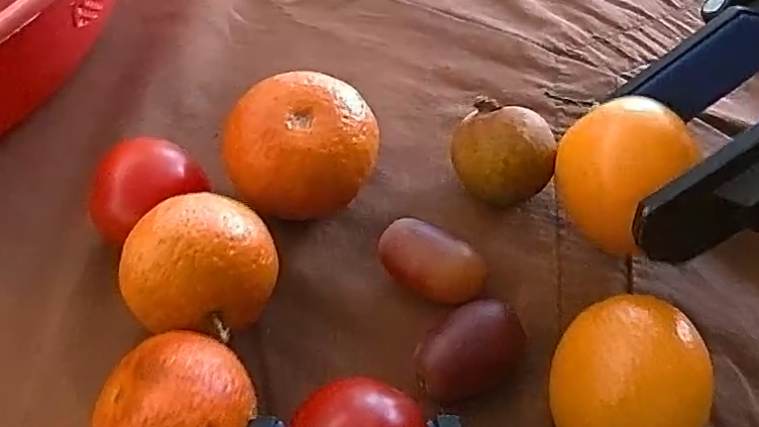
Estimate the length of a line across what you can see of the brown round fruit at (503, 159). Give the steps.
Real size ~ 2.6 cm
Edge pixels: (503, 106), (503, 208)
Size in the image = 208 - 106 = 102 px
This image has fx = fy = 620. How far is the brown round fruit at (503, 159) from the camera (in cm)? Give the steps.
Depth = focal length * real size / size in the image = 620 * 2.6 / 102 = 15.8 cm
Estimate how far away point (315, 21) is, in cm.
21.0
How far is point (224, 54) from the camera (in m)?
0.205
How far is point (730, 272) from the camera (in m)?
0.146
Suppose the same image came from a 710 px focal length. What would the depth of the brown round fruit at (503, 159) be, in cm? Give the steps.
Depth = focal length * real size / size in the image = 710 * 2.6 / 102 = 18.1 cm
